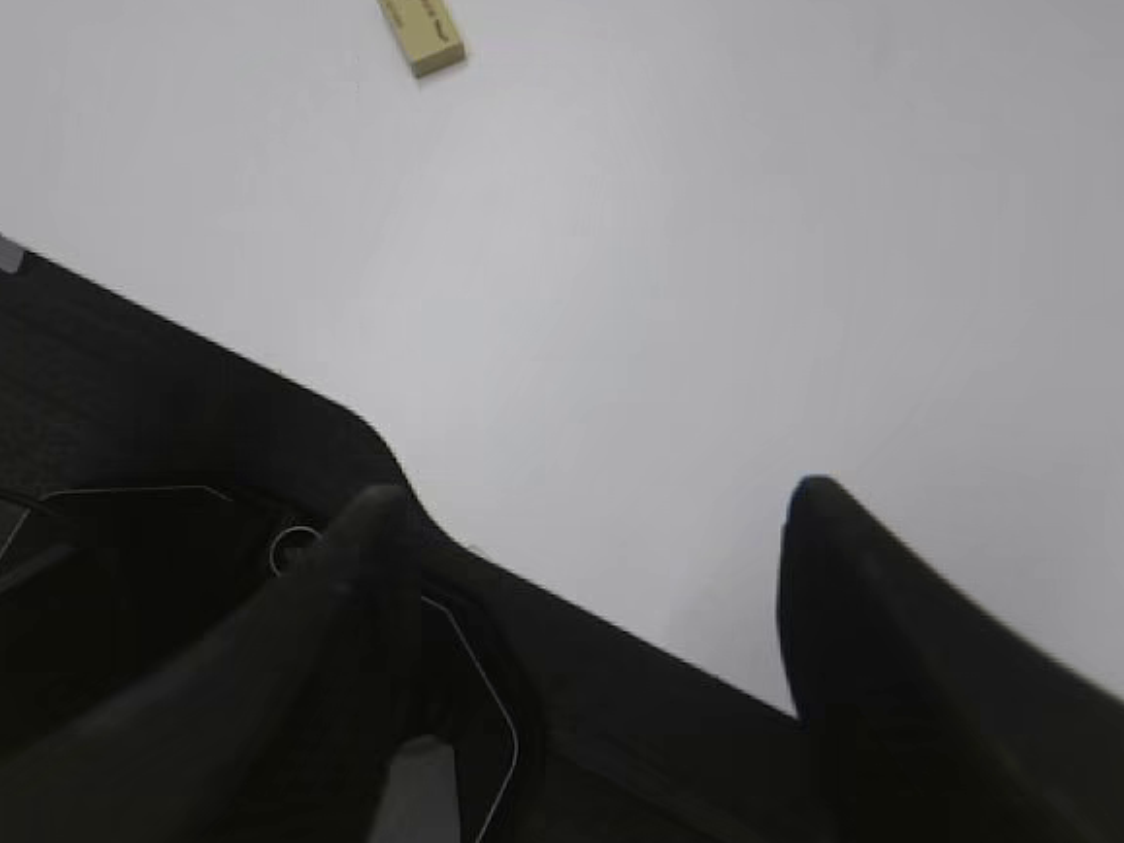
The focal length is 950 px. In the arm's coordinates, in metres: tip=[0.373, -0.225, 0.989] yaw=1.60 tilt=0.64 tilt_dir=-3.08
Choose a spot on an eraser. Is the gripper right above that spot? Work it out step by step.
Eraser: pixel (416, 12)
Where the gripper would land: (606, 560)
Offset right in the picture ≈ -0.066 m
Offset up in the picture ≈ 0.195 m
Picture right, in the arm's axes = (cos(yaw), sin(yaw)) = (cos(1.60), sin(1.60)) = (-0.029, 1.000)
Picture up, in the arm's axes = (-sin(yaw), cos(yaw)) = (-1.000, -0.029)
Move = offset right × picture right + offset up × picture up = -0.066 × (-0.029, 1.000) + 0.195 × (-1.000, -0.029) = (-0.193, -0.072) m
New position = tip + move = (0.373, -0.225) + (-0.193, -0.072) = (0.180, -0.297) m
Length of the move = √((-0.193)² + (-0.072)²) = 0.206 m
Lined up (within 0.02 m)? 0.206 ≥ 0.02, so no
